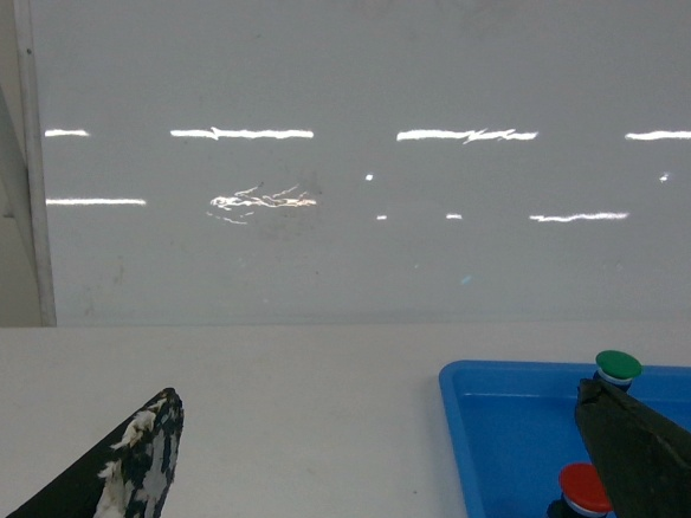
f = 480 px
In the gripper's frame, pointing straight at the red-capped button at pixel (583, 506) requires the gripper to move down.
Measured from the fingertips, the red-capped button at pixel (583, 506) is 28.2 centimeters away.
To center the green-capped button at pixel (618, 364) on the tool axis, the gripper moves 24.5 centimeters to the right and 20.7 centimeters down.
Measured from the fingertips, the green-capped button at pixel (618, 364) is 41.7 centimeters away.
